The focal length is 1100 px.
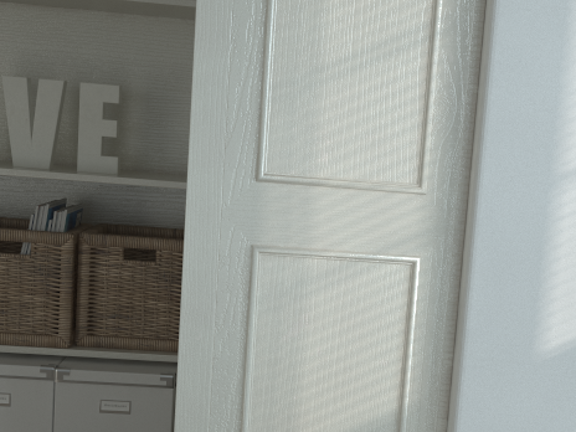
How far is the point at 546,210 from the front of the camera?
154cm

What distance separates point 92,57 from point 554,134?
1634 mm

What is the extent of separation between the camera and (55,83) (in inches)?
105

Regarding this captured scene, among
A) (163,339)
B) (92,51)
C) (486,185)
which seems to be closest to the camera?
(486,185)

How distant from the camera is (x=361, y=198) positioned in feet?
5.17

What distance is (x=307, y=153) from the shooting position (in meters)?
1.57

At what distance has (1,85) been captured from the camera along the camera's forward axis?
2.90 meters

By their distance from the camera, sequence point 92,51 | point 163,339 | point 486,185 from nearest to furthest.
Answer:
point 486,185
point 163,339
point 92,51

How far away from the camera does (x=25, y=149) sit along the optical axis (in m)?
2.67

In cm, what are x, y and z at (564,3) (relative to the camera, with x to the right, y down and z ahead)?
(38, -29, 152)

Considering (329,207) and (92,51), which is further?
(92,51)

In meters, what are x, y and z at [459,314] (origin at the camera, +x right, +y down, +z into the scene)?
(0.25, 0.14, 1.57)

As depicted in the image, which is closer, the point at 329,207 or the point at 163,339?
the point at 329,207

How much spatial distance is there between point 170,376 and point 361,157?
1.13 m

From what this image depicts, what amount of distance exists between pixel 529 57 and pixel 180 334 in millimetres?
628

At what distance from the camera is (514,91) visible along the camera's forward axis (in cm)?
153

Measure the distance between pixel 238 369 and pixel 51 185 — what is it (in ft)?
4.78

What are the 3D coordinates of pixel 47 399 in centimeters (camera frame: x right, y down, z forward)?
(-55, 42, 256)

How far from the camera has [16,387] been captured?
256 cm

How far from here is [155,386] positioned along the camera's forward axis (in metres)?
2.54

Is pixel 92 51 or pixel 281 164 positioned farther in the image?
pixel 92 51

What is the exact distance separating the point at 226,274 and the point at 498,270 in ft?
1.27

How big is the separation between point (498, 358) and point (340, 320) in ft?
0.77
